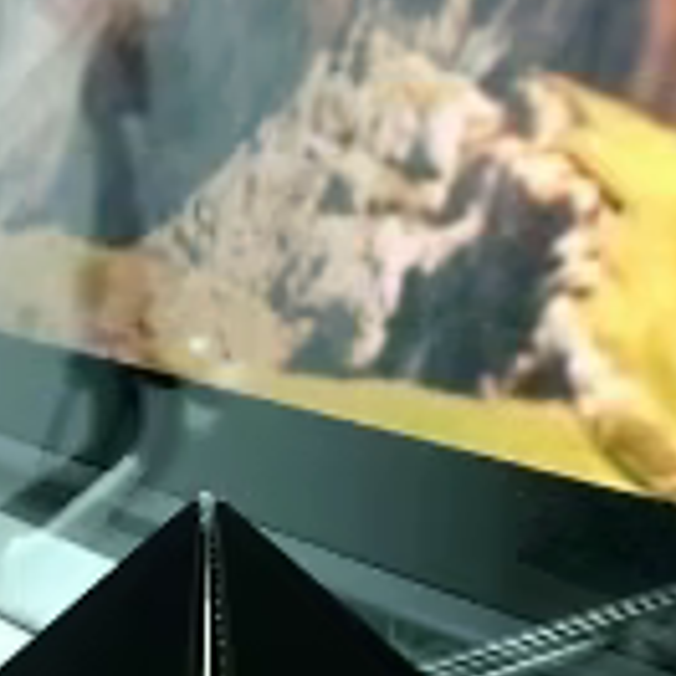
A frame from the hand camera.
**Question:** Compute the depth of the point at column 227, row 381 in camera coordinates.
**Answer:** 40.2 cm

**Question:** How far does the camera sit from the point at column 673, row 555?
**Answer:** 30.9 cm

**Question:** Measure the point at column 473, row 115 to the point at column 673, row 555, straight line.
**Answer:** 13.4 cm

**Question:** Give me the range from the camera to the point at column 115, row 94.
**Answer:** 44.4 cm

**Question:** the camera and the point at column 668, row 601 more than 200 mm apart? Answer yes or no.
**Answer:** yes

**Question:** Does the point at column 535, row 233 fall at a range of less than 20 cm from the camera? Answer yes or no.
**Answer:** no

